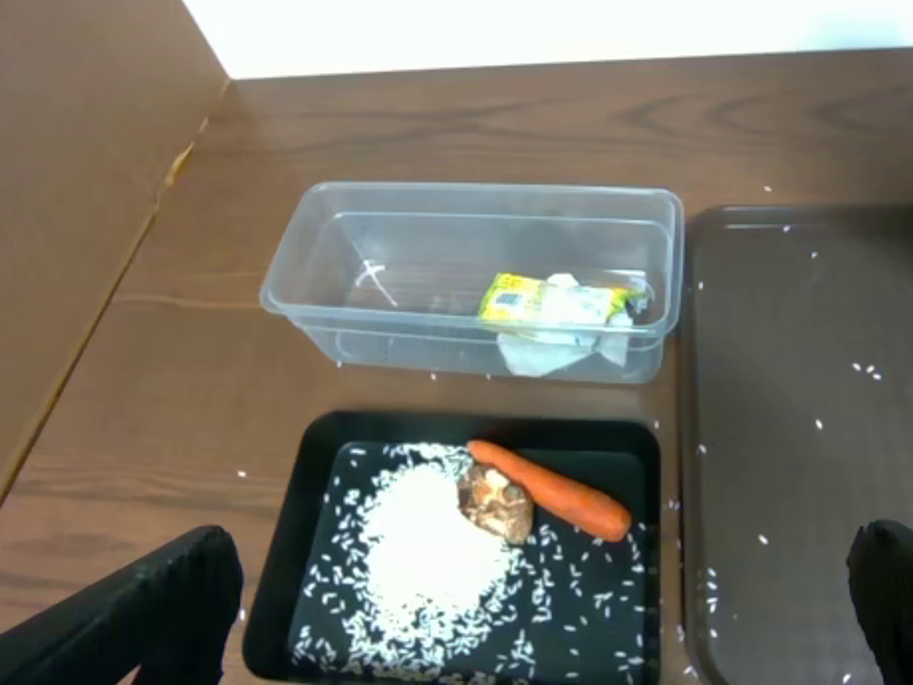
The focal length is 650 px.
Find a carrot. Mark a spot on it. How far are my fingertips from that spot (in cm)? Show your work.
Where the fingertips would meet: at (539, 556), depth ≈ 9.5 cm
Carrot: at (562, 495), depth ≈ 45.7 cm
Forward = object depth − fingertip depth = 45.7 − 9.5 = 36.2 cm
Right of the fingertips ≈ 1.2 cm
Down from the fingertips ≈ 8.5 cm
Straight-line distance = √(forward² + right² + down²) = √(36.2² + 1.2² + 8.5²) = 37.2 cm
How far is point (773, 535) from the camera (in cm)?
44.7
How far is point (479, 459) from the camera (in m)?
0.49
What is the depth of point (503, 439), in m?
0.51
